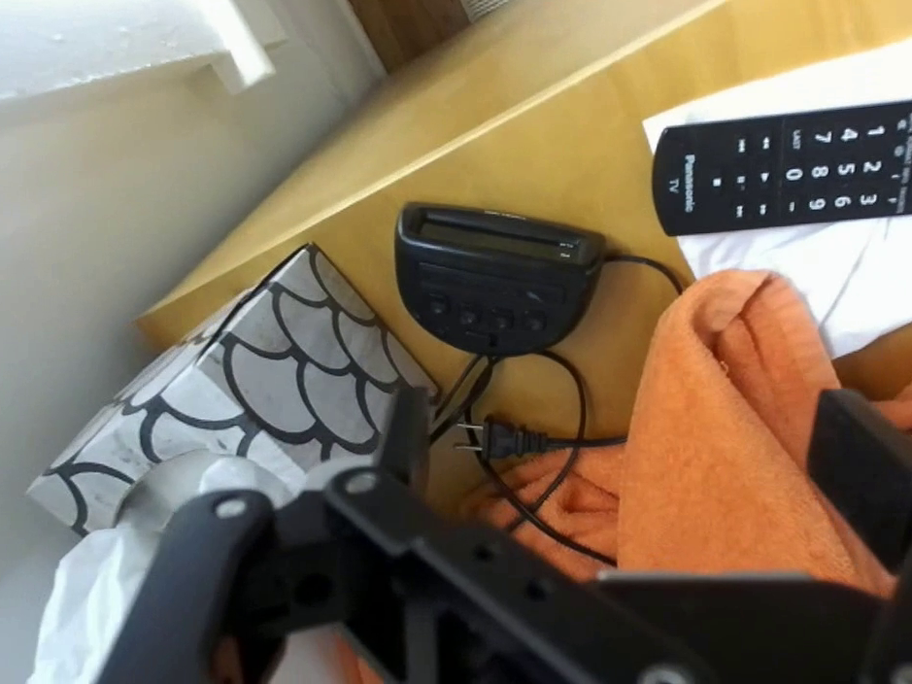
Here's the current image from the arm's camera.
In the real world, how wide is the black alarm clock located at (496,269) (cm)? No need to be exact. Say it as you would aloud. Nine centimetres.
